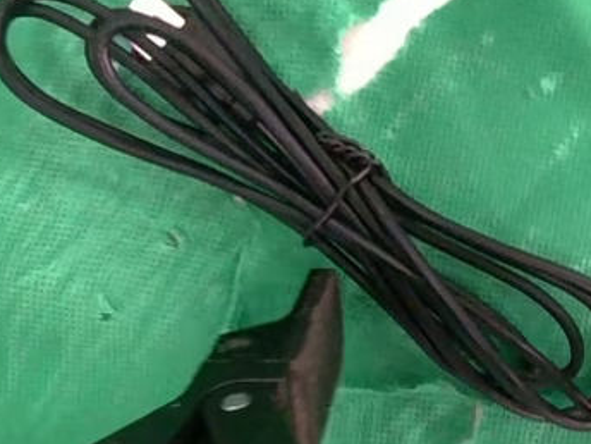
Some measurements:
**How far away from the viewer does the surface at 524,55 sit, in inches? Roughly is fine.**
5

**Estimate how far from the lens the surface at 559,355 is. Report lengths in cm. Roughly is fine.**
13

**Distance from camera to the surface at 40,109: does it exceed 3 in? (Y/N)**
Y.

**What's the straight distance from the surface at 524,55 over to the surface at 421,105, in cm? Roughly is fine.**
2

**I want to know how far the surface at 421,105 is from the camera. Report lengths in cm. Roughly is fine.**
14

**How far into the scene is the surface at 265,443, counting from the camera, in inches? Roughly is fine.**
4

